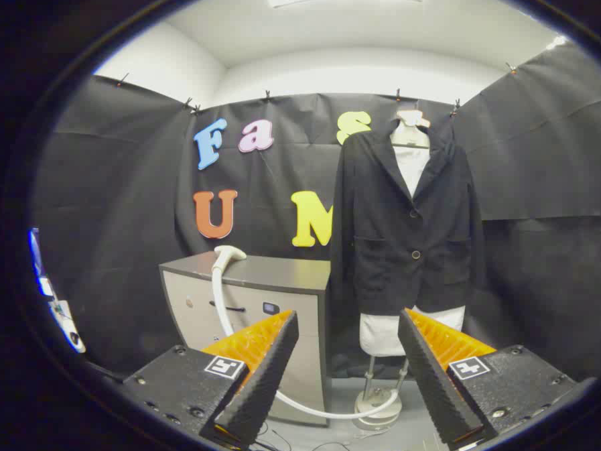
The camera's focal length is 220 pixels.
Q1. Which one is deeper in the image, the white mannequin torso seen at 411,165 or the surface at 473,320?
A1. the surface at 473,320

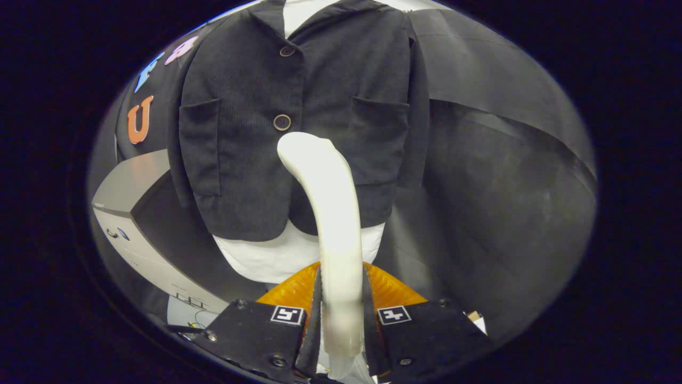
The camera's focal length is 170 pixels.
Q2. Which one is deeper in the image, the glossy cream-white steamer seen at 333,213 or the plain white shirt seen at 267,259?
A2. the plain white shirt

